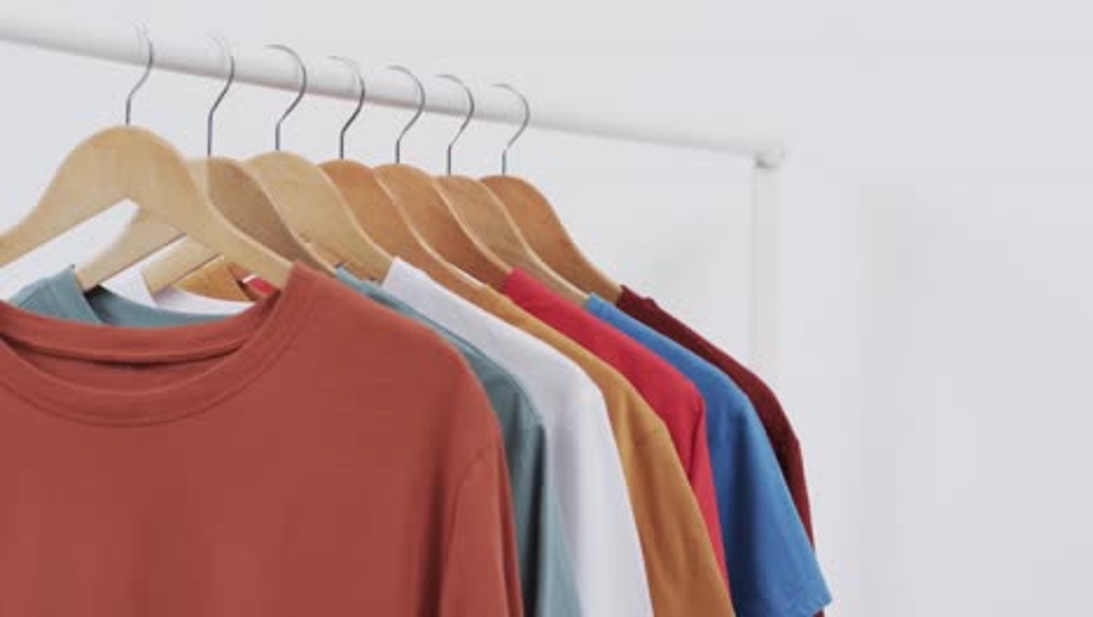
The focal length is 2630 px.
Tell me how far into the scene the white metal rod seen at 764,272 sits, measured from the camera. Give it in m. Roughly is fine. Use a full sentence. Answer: In camera coordinates, the white metal rod seen at 764,272 has a depth of 2.6 meters.
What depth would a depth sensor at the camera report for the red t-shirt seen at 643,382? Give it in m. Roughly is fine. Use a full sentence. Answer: The distance from the camera to the red t-shirt seen at 643,382 is 2.0 meters.
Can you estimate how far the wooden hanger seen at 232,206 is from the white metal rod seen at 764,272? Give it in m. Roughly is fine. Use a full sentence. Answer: The 3D distance between the white metal rod seen at 764,272 and the wooden hanger seen at 232,206 comes to 0.8 meters.
